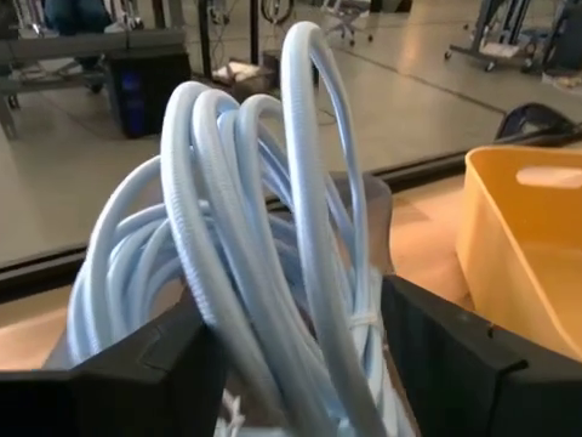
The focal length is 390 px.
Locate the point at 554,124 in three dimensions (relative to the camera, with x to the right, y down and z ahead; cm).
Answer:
(32.3, -11.5, 49.4)

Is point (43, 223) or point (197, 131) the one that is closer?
point (197, 131)

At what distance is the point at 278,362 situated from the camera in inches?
3.09

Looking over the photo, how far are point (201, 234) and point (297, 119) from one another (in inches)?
1.25

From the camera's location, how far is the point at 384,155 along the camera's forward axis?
246.1cm

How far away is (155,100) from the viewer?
96.06 inches

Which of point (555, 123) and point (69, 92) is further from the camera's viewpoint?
point (69, 92)

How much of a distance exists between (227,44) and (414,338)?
156.42 inches

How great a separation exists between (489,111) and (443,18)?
2914 mm

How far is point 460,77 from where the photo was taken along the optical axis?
12.631ft

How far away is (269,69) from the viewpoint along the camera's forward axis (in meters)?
3.42

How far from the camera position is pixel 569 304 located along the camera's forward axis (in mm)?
271

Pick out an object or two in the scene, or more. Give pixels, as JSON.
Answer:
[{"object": "pale blue coiled cable", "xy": [245, 302]}]

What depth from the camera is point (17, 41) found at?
2179mm

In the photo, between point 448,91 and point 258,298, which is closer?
point 258,298

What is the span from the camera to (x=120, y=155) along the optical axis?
7.431 feet

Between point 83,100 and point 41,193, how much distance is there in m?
1.36

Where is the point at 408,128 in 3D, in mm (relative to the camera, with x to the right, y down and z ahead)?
(824, -640, 2826)
